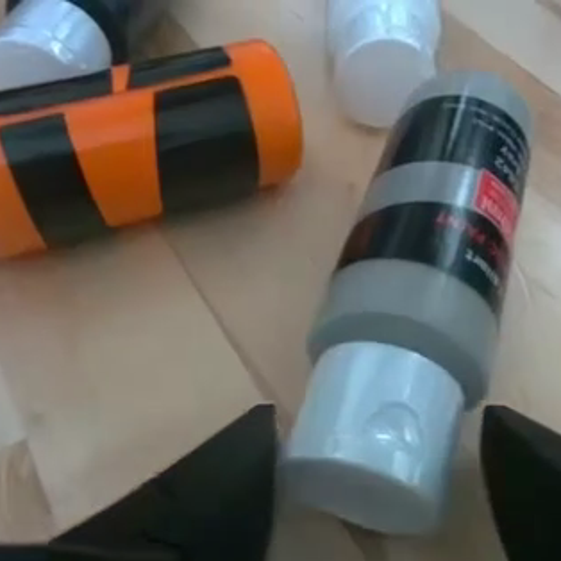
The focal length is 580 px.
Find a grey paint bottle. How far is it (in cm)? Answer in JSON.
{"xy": [402, 336], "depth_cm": 9.1}
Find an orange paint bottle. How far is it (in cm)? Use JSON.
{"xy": [45, 163], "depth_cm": 11.1}
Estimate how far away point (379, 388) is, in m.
0.087
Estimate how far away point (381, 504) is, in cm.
8.7
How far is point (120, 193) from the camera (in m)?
0.121
